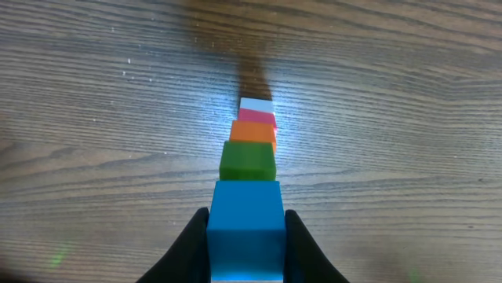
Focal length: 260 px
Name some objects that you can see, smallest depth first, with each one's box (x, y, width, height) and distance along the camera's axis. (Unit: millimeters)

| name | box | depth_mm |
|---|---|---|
| green block | [220, 142, 56, 39] | 122 |
| orange block | [230, 120, 47, 33] | 146 |
| pink block | [238, 108, 39, 25] | 183 |
| light blue block | [240, 97, 35, 17] | 198 |

